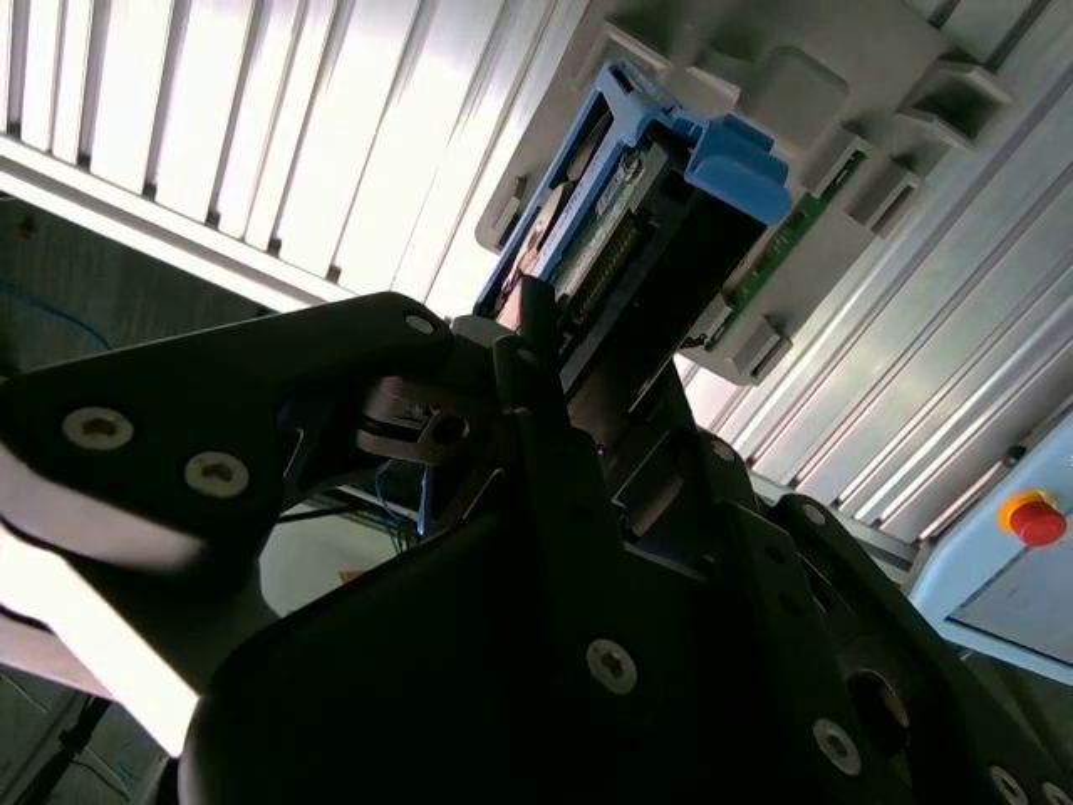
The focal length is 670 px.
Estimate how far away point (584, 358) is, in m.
0.138
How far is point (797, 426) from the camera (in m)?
0.459
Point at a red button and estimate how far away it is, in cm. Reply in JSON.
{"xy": [1036, 524], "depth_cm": 42.1}
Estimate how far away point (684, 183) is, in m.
0.126
